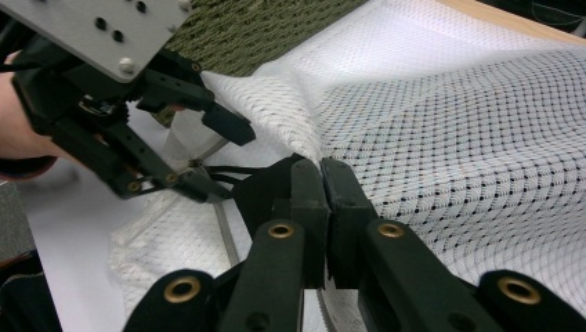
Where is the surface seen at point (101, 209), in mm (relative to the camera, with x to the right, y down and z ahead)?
(-163, 38, 255)

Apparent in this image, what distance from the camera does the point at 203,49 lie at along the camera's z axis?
0.285 m

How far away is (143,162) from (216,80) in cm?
8.6

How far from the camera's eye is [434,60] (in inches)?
13.21

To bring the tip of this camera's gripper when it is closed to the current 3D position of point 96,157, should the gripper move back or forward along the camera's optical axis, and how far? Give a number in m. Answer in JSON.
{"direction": "forward", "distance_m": 0.052}

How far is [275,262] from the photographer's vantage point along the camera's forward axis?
0.063 m

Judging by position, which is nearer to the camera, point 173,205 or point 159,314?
point 159,314

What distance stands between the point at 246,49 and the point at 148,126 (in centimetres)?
13.1

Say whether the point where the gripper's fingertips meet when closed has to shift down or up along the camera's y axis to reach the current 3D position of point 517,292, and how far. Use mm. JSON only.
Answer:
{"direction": "down", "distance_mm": 18}

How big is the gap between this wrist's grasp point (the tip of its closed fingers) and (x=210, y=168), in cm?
16.8

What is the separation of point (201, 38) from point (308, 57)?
13.1cm

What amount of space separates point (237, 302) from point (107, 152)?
153 millimetres

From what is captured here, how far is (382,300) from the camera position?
6.8cm

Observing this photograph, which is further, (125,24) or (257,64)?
(257,64)

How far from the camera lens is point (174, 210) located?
247 mm

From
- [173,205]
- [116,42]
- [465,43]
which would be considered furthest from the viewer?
[465,43]

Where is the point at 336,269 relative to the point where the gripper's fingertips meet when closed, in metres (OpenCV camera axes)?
(0.003, 0.022, -0.029)

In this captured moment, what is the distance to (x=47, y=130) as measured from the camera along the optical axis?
6.29 inches

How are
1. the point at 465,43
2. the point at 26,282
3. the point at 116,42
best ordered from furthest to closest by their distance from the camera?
the point at 465,43
the point at 26,282
the point at 116,42

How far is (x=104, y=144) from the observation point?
17.1cm

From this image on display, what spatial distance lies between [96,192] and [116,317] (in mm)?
116

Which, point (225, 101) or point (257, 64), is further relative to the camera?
point (257, 64)

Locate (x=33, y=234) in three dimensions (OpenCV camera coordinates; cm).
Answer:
(-21.5, 5.7, 24.7)

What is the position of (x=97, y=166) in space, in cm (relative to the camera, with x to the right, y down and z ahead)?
(-10.9, 0.1, 16.6)

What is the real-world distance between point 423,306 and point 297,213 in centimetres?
3.8

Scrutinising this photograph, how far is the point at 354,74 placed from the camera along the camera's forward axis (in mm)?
333

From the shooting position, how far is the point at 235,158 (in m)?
0.259
